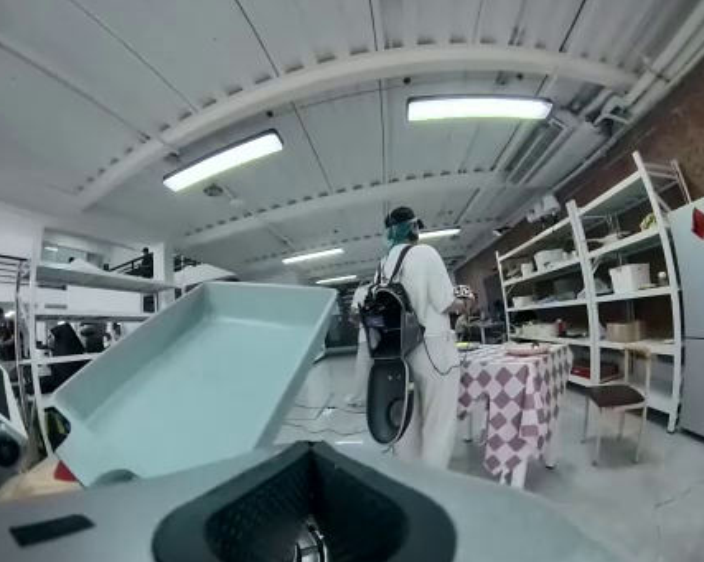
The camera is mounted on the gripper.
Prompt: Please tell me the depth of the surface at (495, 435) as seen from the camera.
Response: 1.020 m.

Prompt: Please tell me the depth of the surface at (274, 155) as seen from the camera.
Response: 2.539 m.

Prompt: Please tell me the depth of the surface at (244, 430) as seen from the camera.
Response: 0.142 m.

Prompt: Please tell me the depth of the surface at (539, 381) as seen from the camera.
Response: 0.975 m.

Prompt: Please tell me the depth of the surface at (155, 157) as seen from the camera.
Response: 1.773 m.

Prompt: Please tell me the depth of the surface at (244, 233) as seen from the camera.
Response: 4.091 m.

